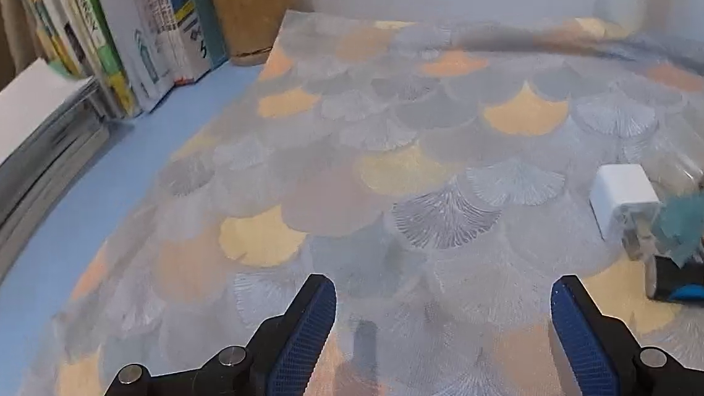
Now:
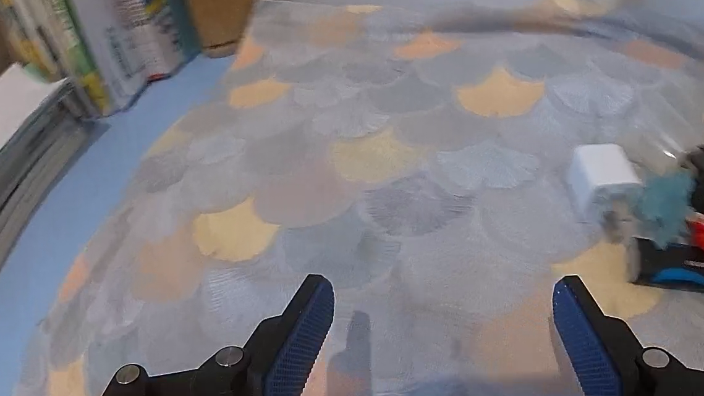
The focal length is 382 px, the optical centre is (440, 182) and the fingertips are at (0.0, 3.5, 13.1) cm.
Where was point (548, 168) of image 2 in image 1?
[572, 186]
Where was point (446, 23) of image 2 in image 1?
[474, 42]
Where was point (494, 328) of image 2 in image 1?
[516, 339]
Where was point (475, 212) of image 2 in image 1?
[500, 227]
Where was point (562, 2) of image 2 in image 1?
[586, 24]
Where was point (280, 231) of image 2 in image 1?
[308, 239]
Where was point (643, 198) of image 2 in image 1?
[662, 217]
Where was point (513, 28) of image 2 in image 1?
[539, 49]
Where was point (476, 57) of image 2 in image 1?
[502, 76]
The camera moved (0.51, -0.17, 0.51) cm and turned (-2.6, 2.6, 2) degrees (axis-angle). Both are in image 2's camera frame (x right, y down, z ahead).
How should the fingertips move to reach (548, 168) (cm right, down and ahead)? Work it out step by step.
Match in image 1: (572, 186)
Lens distortion: small
With the camera's turn undone = (572, 186) rotated by (2.6, -2.6, -2) degrees = (553, 164)
Disparity in x = 553 - 548 = 5 px, too small to triangulate
Estimated depth ≈ 20.3 cm
Right of the camera ≈ 5.9 cm
Down from the camera ≈ -0.8 cm
Offset = (right, down, depth) - fingertips = (5.9, -0.8, 20.3) - (0.0, 3.5, 13.1) = (5.9, -4.3, 7.2) cm
Would closing now pinch that exact spot? no
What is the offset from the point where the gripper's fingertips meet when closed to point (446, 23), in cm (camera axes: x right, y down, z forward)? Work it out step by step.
Match in image 1: (474, 42)
Lens distortion: small
With the camera's turn undone = (474, 42) rotated by (2.6, -2.6, -2) degrees = (452, 22)
Disparity in x = 452 - 446 = 6 px, too small to triangulate
Estimated depth ≈ 30.1 cm
Right of the camera ≈ 0.5 cm
Down from the camera ≈ -13.3 cm
Offset = (right, down, depth) - fingertips = (0.5, -13.3, 30.1) - (0.0, 3.5, 13.1) = (0.5, -16.8, 17.0) cm
Would closing now pinch that exact spot? no
